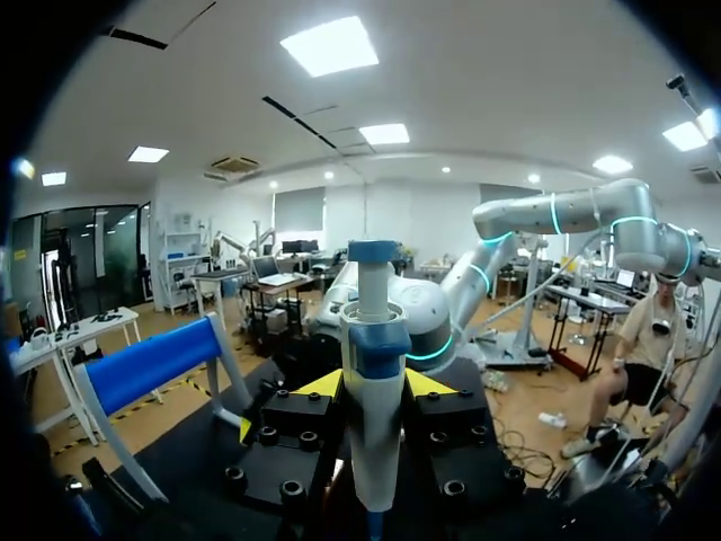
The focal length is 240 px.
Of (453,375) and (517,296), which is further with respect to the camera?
(517,296)

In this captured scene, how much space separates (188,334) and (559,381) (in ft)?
8.194

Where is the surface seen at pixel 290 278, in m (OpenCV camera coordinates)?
(-0.843, -0.029, 2.369)

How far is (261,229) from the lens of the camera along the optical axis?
5.960 metres

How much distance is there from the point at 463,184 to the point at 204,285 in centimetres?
597.5

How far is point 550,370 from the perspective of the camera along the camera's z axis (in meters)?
1.745

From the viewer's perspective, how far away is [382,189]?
17.168ft

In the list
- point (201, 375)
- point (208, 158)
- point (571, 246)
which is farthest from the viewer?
point (571, 246)

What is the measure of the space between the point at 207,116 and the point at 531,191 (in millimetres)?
6233

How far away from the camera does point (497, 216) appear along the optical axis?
52.6 cm

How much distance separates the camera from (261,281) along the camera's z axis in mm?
2176

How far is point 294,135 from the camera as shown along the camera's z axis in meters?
2.712

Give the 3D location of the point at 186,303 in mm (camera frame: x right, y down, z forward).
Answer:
(-3569, 422, 3575)

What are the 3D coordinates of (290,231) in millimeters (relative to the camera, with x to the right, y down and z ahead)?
(-2210, -1358, 6109)

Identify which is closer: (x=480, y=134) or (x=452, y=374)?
(x=452, y=374)

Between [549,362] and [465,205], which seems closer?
[549,362]

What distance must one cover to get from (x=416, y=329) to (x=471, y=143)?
11.739ft

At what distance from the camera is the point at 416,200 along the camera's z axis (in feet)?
16.764

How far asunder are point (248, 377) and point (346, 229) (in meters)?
5.283

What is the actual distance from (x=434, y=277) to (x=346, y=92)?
2.111 meters

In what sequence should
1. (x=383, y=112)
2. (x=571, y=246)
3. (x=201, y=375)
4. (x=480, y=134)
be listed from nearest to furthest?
(x=201, y=375)
(x=383, y=112)
(x=480, y=134)
(x=571, y=246)

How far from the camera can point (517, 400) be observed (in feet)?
4.724

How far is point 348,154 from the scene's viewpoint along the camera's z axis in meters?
3.687
